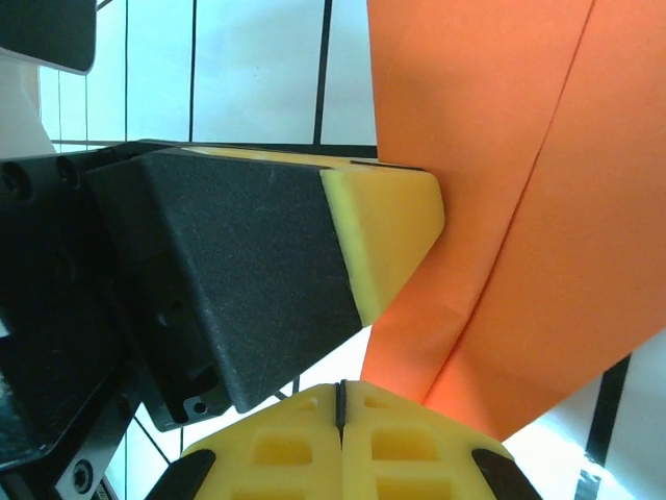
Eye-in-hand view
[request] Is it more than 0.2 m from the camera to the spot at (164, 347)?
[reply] nope
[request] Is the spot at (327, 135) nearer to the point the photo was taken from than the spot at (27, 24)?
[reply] nope
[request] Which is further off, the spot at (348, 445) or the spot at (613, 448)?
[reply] the spot at (613, 448)
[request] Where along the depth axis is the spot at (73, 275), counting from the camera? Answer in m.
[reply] approx. 0.075 m
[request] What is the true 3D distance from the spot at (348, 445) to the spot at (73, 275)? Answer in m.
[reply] approx. 0.057 m
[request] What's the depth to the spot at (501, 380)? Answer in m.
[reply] approx. 0.102 m
